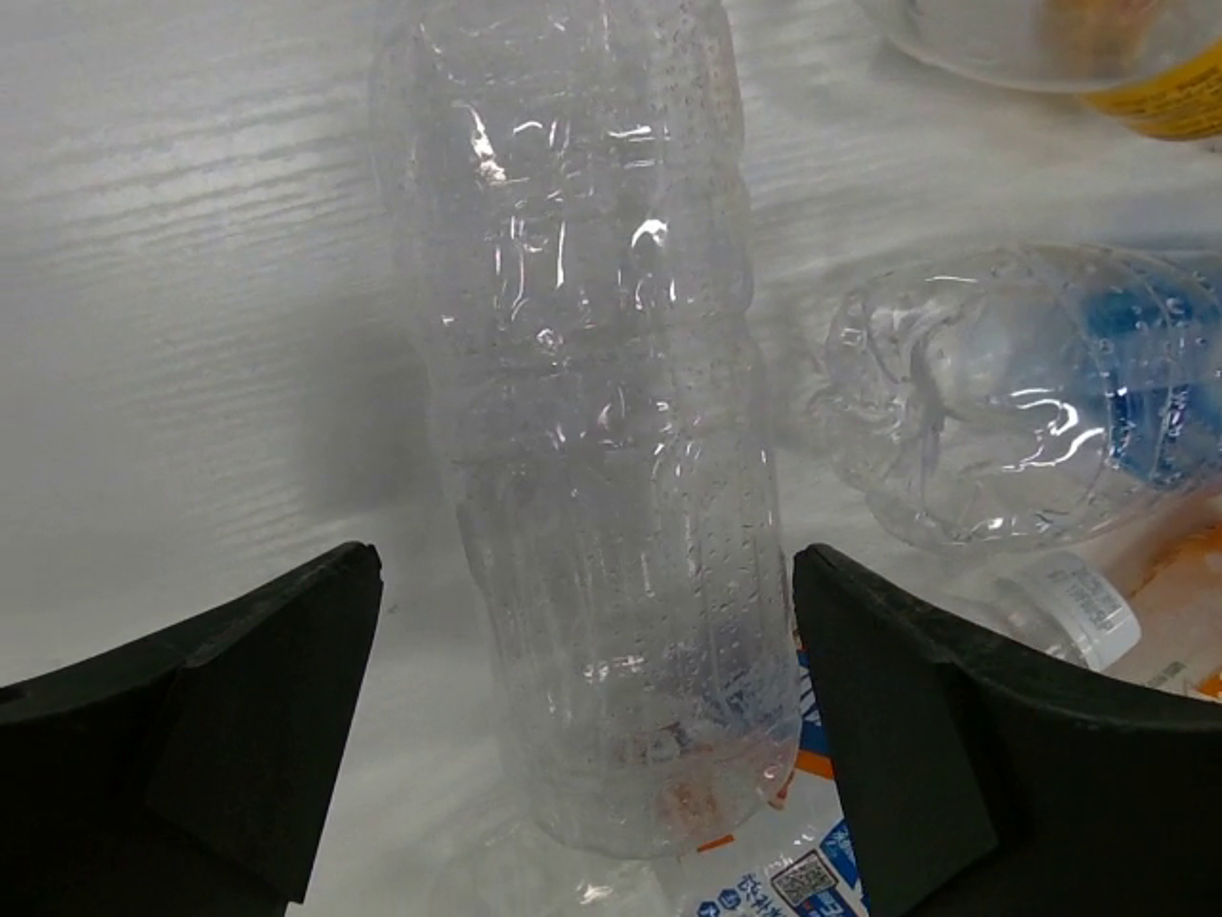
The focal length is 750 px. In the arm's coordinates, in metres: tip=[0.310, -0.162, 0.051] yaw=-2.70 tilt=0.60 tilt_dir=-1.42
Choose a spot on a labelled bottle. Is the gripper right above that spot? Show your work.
Labelled bottle: pixel (558, 138)
Where the gripper would land: (569, 503)
Error right in the picture ≈ 0.001 m
Error up in the picture ≈ 0.079 m
Picture right, in the arm's axes = (cos(yaw), sin(yaw)) = (cos(-2.70), sin(-2.70)) = (-0.904, -0.427)
Picture up, in the arm's axes = (-sin(yaw), cos(yaw)) = (0.427, -0.904)
Move = error right × picture right + error up × picture up = 0.001 × (-0.904, -0.427) + 0.079 × (0.427, -0.904) = (0.033, -0.072) m
Target = tip + move = (0.310, -0.162) + (0.033, -0.072) = (0.343, -0.234) m
Distance to move = √(0.033² + (-0.072)²) = 0.079 m
Lined up (within 0.02 m)? 0.079 ≥ 0.02, so no
